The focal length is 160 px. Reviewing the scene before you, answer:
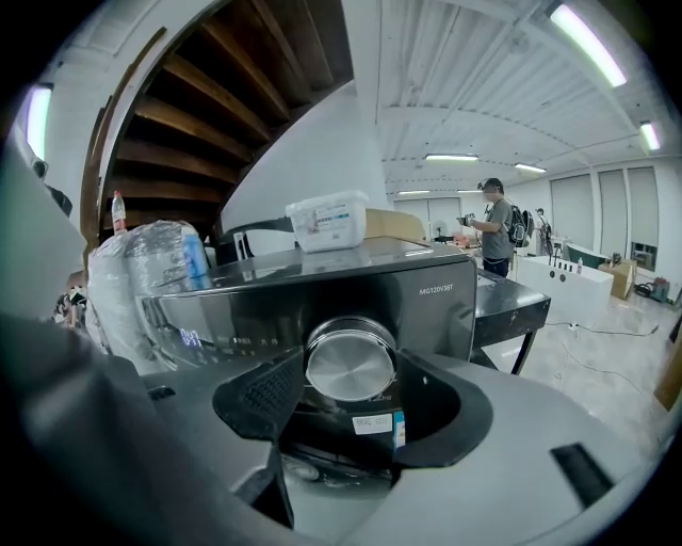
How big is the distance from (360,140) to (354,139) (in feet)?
0.22

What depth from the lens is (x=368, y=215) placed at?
0.95 meters

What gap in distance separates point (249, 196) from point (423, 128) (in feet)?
9.61

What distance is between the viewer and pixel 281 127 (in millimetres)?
1187

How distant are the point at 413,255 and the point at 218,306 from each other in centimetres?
15.5

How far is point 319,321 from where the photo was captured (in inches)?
4.30

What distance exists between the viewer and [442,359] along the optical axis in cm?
6.7

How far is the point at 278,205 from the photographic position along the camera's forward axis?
4.890 ft

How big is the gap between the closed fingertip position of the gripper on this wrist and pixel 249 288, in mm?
81

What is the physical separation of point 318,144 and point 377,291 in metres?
1.77

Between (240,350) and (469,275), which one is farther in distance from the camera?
(240,350)

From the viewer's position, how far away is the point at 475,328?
475mm

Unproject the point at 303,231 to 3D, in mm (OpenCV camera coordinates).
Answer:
(-89, -79, 312)

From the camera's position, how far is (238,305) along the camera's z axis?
0.372 feet

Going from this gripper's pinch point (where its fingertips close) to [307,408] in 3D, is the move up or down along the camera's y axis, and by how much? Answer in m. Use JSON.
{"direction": "down", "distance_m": 0.077}

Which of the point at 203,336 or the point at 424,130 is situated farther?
the point at 424,130

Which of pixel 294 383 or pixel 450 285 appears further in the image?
pixel 450 285

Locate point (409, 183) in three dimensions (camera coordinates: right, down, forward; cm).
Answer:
(204.7, -286.7, 470.8)

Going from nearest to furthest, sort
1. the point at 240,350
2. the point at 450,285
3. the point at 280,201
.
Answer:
the point at 450,285
the point at 240,350
the point at 280,201

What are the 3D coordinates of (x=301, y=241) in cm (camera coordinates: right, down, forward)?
(-9.6, -6.2, 32.3)

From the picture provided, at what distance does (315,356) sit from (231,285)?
0.09m

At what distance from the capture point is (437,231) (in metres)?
5.39

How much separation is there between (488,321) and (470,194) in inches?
238.59

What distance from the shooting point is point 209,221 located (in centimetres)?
148.8

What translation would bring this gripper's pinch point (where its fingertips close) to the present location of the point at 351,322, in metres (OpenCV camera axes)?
(0.010, -0.018, -0.001)

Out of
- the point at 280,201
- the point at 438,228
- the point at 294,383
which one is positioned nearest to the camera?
the point at 294,383

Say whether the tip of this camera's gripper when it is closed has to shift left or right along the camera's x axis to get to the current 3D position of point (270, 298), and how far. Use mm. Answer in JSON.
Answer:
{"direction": "left", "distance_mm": 53}
